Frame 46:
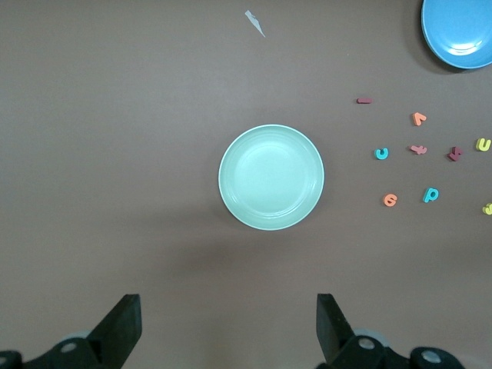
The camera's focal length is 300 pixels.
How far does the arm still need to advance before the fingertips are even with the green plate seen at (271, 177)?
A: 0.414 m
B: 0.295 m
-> A
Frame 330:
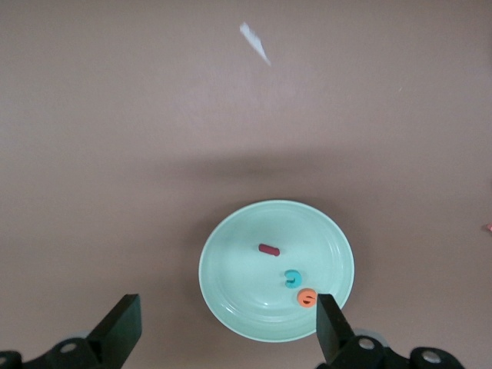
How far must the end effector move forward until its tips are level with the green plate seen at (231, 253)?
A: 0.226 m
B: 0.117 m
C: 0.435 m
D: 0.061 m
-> A
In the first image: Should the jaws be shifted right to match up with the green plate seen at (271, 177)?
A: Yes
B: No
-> A
